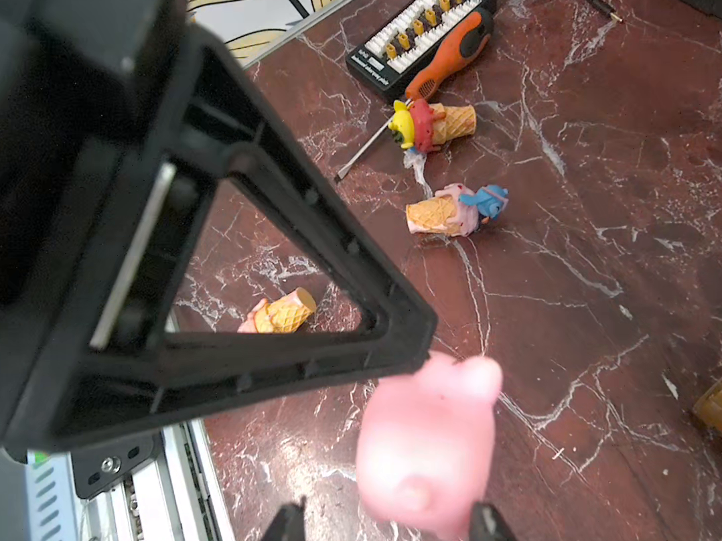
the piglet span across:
30 mm.
